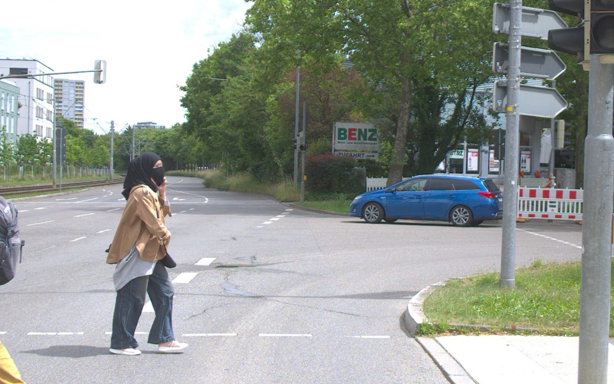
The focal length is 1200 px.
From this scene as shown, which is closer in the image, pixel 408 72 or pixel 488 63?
pixel 488 63

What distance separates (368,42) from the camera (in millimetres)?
51028

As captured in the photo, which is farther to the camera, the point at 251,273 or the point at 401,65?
the point at 401,65

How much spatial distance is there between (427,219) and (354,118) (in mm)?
24258

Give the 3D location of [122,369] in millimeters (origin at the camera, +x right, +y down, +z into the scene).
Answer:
(-1428, 1361, 9276)

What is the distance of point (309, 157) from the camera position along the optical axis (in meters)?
59.0

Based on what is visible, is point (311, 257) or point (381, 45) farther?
point (381, 45)

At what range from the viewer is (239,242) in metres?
25.0

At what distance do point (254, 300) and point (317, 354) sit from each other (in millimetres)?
3997

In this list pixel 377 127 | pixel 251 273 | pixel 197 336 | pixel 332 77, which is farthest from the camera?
pixel 377 127

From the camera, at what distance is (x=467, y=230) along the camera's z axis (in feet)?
102

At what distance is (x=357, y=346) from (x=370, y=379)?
161cm

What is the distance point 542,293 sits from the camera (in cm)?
1389

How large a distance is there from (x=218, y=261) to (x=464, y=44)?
2451 cm

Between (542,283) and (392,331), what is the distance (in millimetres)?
3945

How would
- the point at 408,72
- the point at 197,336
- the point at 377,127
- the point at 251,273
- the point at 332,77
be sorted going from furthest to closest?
1. the point at 377,127
2. the point at 332,77
3. the point at 408,72
4. the point at 251,273
5. the point at 197,336

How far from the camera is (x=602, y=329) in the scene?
36.8 ft

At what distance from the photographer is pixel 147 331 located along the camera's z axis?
990 cm

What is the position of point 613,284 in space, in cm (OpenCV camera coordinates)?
(384, 115, 1513)

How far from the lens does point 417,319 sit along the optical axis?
11633 mm

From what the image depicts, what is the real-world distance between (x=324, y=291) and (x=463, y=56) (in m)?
29.5

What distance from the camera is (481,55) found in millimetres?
43244

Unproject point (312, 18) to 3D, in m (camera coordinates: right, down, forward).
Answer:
(0.21, -6.14, 42.90)
